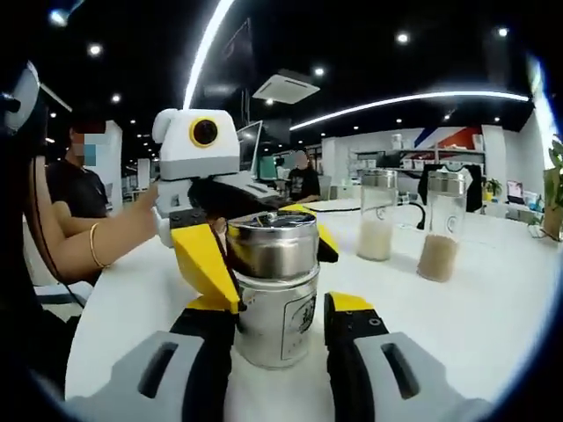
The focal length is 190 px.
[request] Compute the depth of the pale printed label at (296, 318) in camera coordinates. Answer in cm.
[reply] 7 cm
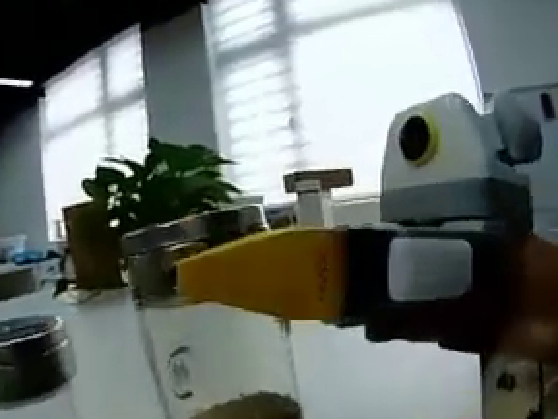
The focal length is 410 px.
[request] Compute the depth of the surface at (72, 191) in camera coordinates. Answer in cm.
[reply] 363 cm
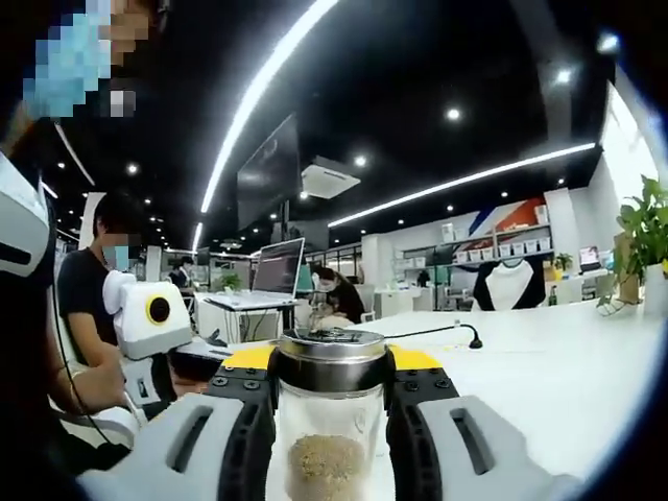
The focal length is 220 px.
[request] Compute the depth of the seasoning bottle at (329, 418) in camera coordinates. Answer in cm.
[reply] 8 cm
